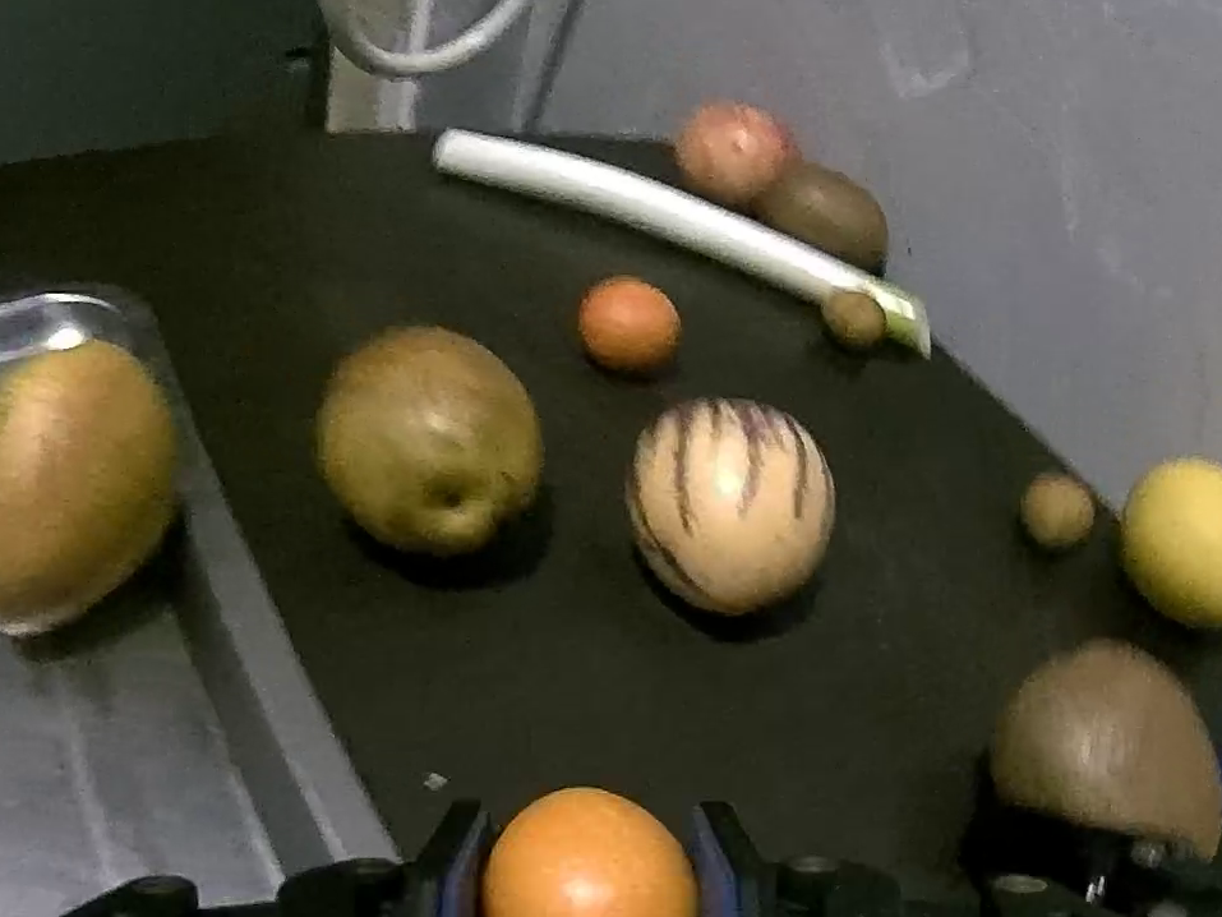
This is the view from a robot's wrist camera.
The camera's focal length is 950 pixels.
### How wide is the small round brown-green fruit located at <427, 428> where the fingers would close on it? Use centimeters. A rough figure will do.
5cm

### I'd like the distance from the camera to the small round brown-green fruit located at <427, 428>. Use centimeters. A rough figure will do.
22cm

